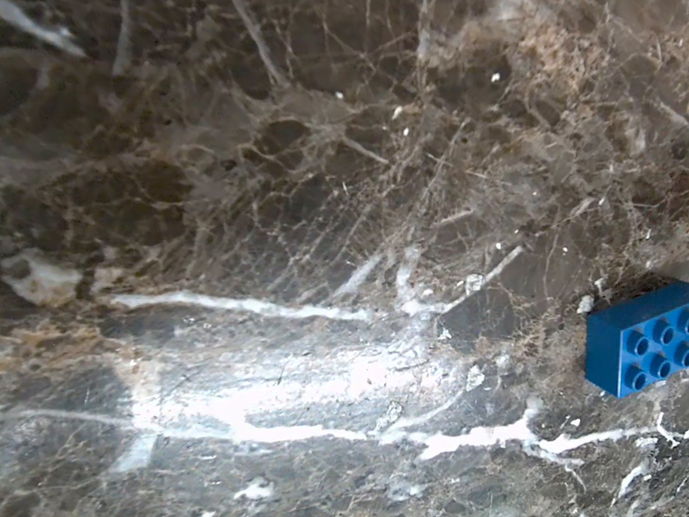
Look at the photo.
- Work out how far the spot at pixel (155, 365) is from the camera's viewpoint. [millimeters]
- about 148 millimeters
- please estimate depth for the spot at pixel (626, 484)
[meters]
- about 0.25 meters
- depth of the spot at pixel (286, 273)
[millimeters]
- about 155 millimeters
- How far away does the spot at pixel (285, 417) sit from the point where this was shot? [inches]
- about 7 inches
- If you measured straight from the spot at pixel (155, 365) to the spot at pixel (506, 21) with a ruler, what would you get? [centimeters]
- about 16 centimeters
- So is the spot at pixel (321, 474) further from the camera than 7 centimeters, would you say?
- yes
